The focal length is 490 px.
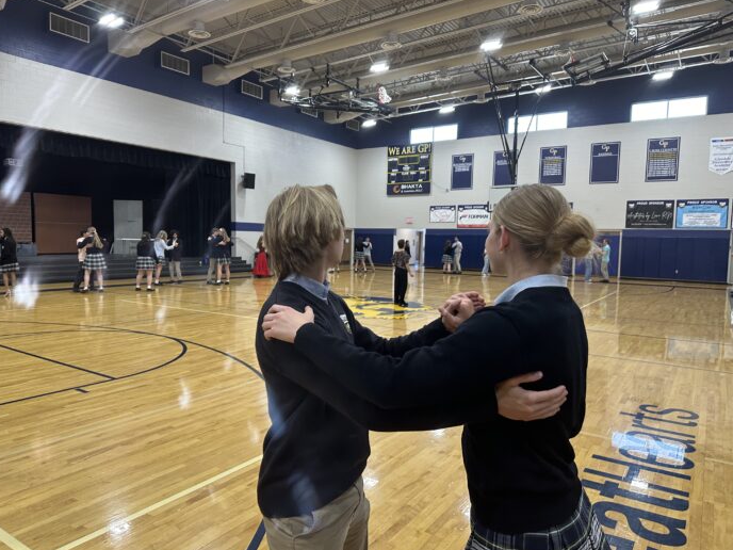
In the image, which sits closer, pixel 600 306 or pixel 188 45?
pixel 600 306

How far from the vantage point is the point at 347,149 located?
24676 millimetres

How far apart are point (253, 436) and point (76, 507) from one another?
1199 millimetres

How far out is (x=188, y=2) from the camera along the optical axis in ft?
42.2

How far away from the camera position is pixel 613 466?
3143mm

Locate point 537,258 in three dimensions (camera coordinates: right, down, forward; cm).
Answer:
(40, -4, 114)

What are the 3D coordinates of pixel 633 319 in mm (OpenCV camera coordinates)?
(5085, 842, 9360)

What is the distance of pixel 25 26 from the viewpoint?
12.8 meters

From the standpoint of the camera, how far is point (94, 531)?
2.32m

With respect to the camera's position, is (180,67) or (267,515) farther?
(180,67)

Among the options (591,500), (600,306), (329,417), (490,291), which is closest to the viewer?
(329,417)

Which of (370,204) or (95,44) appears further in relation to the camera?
(370,204)

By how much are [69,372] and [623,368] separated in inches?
236

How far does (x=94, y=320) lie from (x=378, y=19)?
10.3 meters

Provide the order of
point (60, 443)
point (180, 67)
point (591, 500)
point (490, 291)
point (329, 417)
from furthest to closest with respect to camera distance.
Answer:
point (180, 67) → point (490, 291) → point (60, 443) → point (591, 500) → point (329, 417)

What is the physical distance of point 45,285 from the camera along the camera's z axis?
42.4 feet

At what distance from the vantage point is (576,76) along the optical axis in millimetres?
16368

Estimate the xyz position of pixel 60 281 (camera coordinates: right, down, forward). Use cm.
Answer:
(-857, 19, 1367)

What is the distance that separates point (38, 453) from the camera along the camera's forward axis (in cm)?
313

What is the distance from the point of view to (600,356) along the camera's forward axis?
20.3ft

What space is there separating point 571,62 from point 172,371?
602 inches

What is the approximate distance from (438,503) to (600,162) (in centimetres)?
1969

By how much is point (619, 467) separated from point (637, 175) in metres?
18.5
